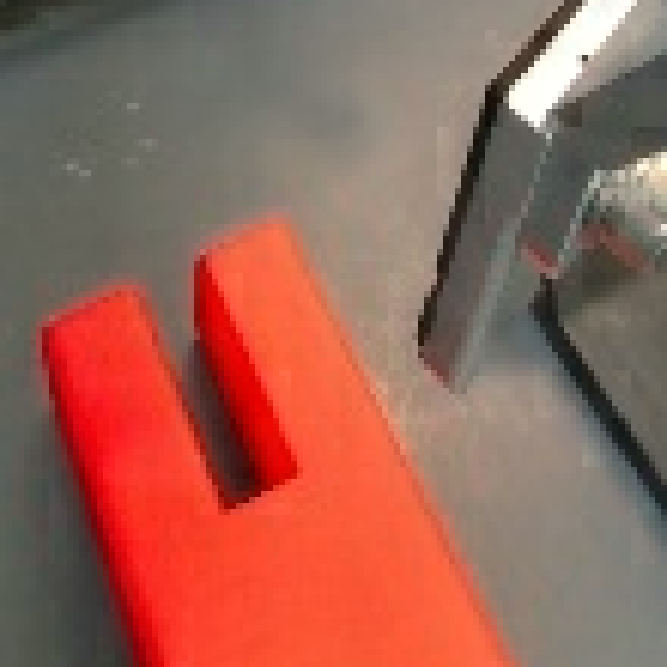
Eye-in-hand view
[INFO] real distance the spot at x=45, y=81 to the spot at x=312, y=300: 11.1 centimeters
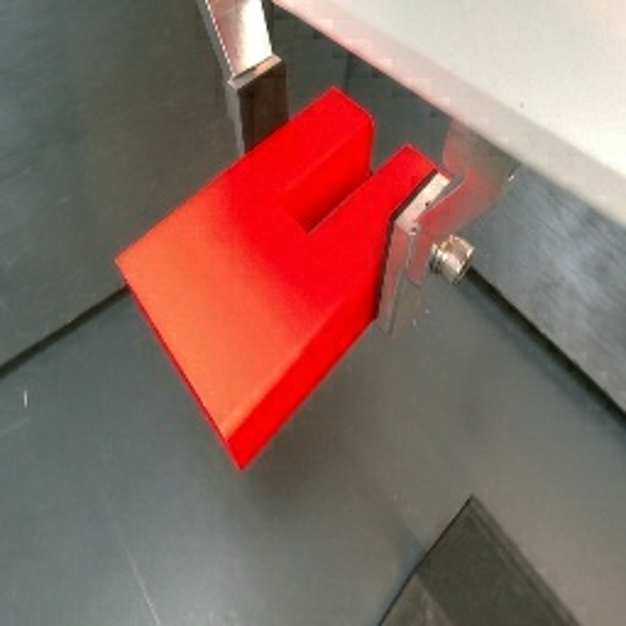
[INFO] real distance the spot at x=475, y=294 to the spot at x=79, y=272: 26.4 centimeters
